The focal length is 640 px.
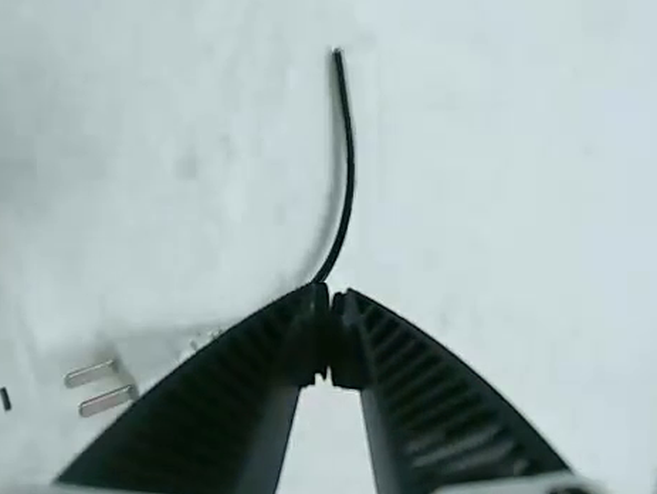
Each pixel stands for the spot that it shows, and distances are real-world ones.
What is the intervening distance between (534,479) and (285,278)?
172 mm

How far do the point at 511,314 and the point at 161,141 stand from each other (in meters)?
0.166

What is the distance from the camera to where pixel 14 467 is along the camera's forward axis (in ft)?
0.704

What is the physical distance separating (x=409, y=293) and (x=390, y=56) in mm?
98

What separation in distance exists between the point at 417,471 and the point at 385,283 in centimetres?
17.7

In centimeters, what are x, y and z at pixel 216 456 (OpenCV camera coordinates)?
(-1.6, 2.9, 9.3)

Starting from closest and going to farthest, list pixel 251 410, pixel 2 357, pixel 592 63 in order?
1. pixel 251 410
2. pixel 2 357
3. pixel 592 63

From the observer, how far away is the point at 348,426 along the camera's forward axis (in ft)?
0.863

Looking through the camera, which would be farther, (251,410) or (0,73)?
(0,73)

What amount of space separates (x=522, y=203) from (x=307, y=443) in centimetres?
13.8

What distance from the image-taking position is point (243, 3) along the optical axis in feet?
0.788

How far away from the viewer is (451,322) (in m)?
0.277

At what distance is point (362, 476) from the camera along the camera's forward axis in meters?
0.264

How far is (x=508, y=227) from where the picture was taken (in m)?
0.283

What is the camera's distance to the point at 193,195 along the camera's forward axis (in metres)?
0.240

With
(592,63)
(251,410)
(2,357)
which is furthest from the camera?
(592,63)

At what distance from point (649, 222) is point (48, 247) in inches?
10.45

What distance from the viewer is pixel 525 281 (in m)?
0.287

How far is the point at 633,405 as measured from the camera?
314 mm

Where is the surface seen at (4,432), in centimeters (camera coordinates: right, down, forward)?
(-10.3, 5.9, 21.3)

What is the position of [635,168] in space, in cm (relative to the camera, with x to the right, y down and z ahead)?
(14.8, -3.8, 30.6)

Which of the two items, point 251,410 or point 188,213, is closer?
point 251,410

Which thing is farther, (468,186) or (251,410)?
(468,186)
